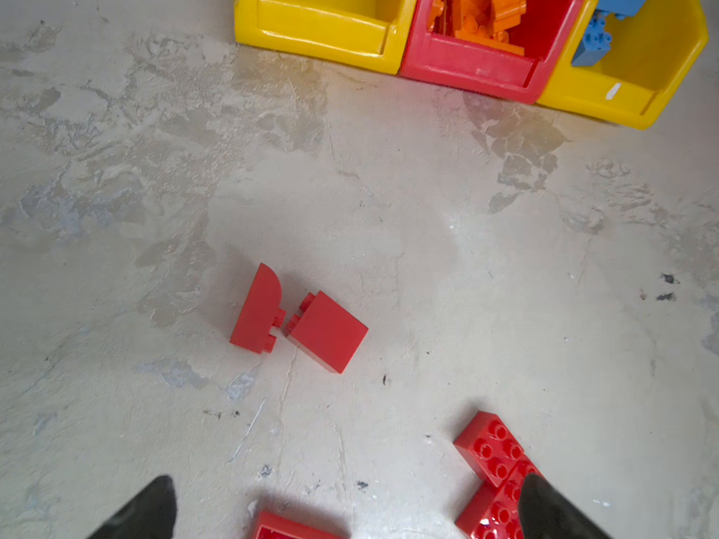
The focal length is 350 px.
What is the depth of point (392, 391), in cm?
24.7
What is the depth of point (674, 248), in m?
0.336
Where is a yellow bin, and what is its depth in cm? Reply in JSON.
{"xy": [346, 24], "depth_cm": 24.3}
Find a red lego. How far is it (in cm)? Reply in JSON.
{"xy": [263, 314], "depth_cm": 20.6}
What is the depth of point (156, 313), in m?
0.222
